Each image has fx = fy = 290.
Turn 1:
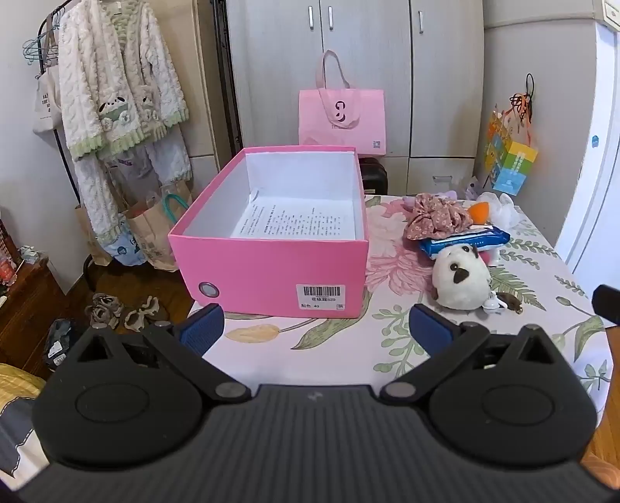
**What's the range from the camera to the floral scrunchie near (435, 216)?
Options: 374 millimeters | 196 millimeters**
374 millimeters

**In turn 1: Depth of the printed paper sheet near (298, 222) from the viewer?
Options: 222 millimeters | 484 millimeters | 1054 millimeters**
484 millimeters

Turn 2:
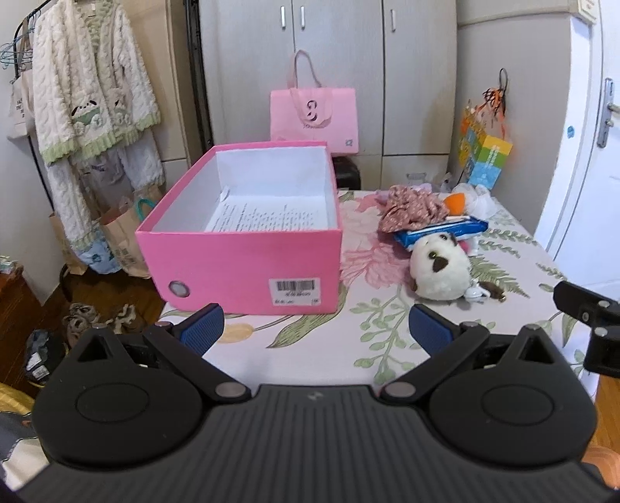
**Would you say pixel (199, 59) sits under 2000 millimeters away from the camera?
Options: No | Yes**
Yes

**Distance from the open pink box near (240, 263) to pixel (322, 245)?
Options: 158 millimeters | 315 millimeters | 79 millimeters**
79 millimeters

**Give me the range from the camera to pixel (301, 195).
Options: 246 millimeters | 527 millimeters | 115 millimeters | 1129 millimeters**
527 millimeters

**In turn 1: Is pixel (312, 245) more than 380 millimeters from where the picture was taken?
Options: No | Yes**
No

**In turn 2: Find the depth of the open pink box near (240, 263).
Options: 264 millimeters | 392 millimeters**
264 millimeters

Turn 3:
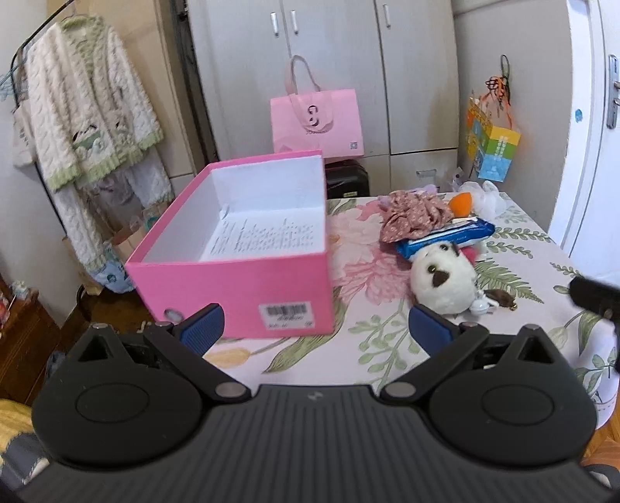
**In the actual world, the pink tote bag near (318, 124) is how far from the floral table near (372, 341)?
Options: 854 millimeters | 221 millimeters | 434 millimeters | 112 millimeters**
854 millimeters

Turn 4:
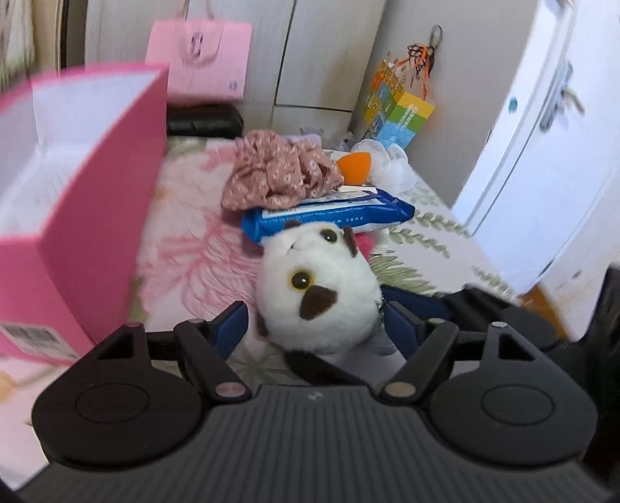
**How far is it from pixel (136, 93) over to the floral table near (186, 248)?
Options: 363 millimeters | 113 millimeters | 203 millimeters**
203 millimeters

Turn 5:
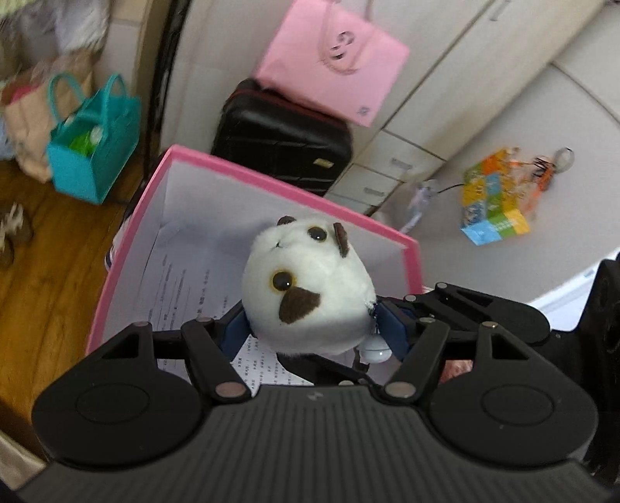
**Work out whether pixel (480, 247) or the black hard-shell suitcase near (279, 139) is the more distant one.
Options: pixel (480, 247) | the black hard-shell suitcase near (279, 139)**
pixel (480, 247)

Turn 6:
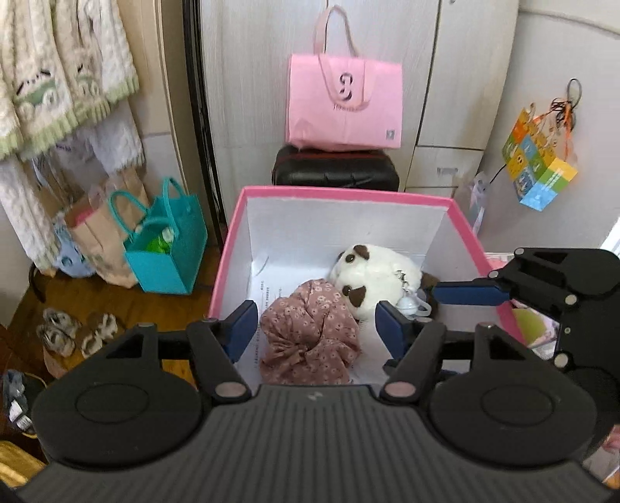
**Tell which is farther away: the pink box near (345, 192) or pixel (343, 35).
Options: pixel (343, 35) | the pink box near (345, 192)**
pixel (343, 35)

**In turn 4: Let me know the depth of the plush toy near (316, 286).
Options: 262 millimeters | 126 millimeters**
126 millimeters

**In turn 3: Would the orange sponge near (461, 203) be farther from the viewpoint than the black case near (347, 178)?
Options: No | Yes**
No

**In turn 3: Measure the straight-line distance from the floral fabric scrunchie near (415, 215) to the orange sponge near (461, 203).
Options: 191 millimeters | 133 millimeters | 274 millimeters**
133 millimeters

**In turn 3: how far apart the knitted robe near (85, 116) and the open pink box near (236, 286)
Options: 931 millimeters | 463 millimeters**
931 millimeters

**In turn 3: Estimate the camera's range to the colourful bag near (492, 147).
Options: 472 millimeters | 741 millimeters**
741 millimeters

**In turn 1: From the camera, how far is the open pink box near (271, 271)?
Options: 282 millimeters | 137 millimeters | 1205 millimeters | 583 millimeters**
282 millimeters

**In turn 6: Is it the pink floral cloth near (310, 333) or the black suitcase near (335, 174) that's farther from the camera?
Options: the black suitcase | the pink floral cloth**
the black suitcase

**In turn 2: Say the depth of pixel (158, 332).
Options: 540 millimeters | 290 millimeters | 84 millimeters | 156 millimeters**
84 millimeters

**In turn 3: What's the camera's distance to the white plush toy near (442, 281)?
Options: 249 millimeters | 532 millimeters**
249 millimeters

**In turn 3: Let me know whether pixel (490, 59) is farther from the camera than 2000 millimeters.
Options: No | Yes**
No

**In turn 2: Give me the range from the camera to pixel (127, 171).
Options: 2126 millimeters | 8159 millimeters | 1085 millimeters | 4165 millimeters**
1085 millimeters

